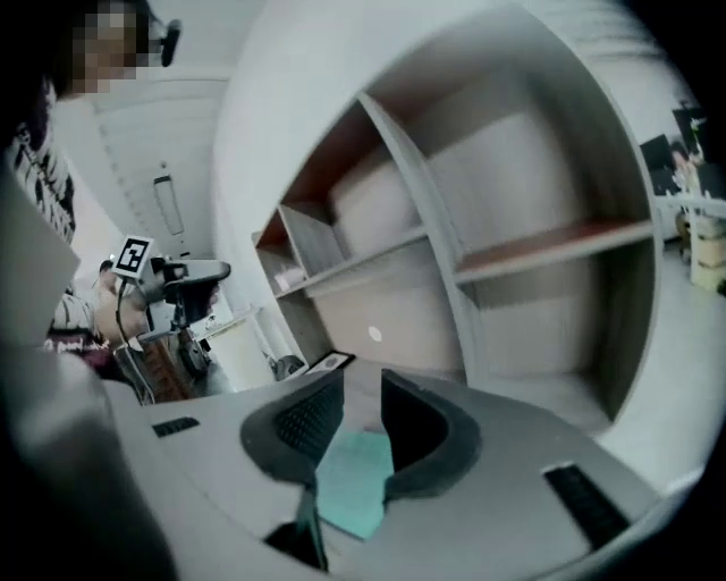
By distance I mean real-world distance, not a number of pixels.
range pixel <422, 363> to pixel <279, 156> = 84cm
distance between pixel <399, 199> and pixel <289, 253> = 52cm
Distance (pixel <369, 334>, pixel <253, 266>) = 102cm
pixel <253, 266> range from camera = 109cm
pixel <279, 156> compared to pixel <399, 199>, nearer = Pixel <399, 199>
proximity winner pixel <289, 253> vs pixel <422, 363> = Pixel <422, 363>
